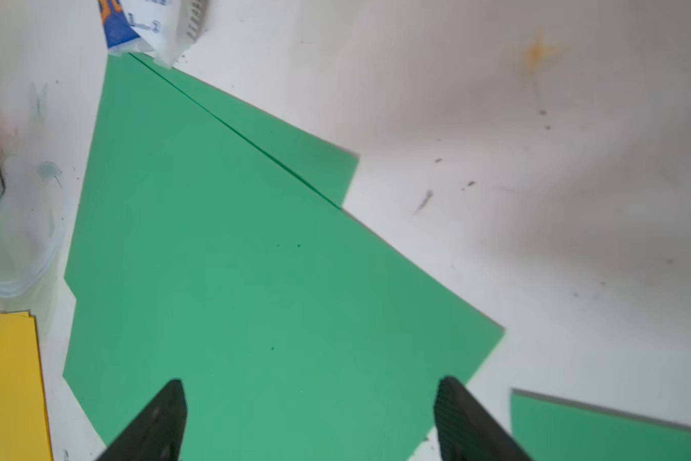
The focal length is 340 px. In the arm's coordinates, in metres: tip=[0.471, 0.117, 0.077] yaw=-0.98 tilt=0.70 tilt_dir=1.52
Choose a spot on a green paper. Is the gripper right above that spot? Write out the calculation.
Green paper: pixel (325, 165)
Where the gripper would land: (400, 310)
Error right in the image ≈ -0.039 m
Error up in the image ≈ 0.060 m
Image right, in the arm's axes = (cos(yaw), sin(yaw)) = (cos(-0.98), sin(-0.98)) = (0.557, -0.830)
Image up, in the arm's axes = (-sin(yaw), cos(yaw)) = (0.830, 0.557)
Move = error right × image right + error up × image up = -0.039 × (0.557, -0.830) + 0.060 × (0.830, 0.557) = (0.028, 0.066) m
Goal = tip + move = (0.471, 0.117) + (0.028, 0.066) = (0.499, 0.183) m
Length of the move = √(0.028² + 0.066²) = 0.072 m
Lined up (within 0.02 m)? 0.072 ≥ 0.02, so no
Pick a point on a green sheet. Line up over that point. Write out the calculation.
Green sheet: pixel (236, 291)
Where the gripper would land: (400, 310)
Error right in the image ≈ -0.102 m
Error up in the image ≈ -0.011 m (as if seen from straight overhead; perspective puts the point's pixel above the landing spot)
Image right, in the arm's axes = (cos(yaw), sin(yaw)) = (cos(-0.98), sin(-0.98)) = (0.557, -0.830)
Image up, in the arm's axes = (-sin(yaw), cos(yaw)) = (0.830, 0.557)
Move = error right × image right + error up × image up = -0.102 × (0.557, -0.830) + (-0.011) × (0.830, 0.557) = (-0.066, 0.079) m
Goal = tip + move = (0.471, 0.117) + (-0.066, 0.079) = (0.405, 0.196) m
Length of the move = √((-0.066)² + 0.079²) = 0.103 m
Lined up to begin with (within 0.02 m)? 0.103 ≥ 0.02, so no
